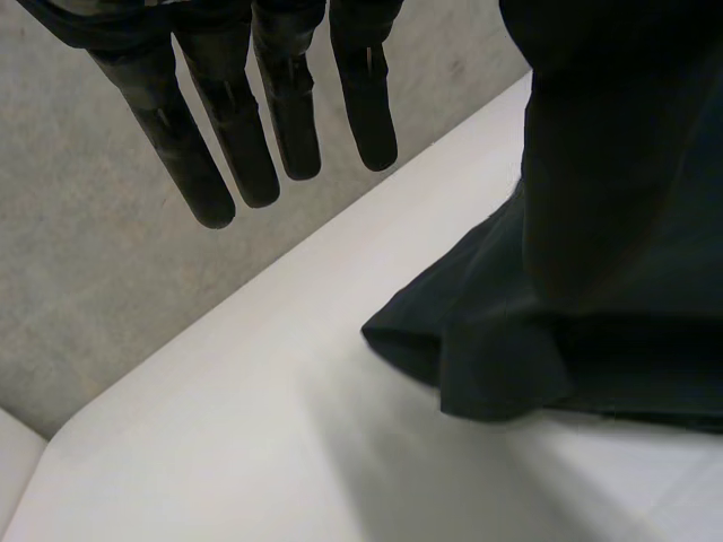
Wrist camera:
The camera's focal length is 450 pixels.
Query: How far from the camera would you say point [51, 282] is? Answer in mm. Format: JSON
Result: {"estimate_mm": 549}
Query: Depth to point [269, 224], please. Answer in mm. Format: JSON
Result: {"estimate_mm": 628}
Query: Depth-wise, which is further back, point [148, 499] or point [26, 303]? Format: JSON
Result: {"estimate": "point [26, 303]"}
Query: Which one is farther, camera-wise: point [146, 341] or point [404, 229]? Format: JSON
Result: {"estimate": "point [146, 341]"}
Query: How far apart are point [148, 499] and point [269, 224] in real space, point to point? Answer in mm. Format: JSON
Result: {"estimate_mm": 381}
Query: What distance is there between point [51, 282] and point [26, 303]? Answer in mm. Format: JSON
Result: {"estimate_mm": 38}
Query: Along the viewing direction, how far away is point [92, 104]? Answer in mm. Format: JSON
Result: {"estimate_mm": 516}
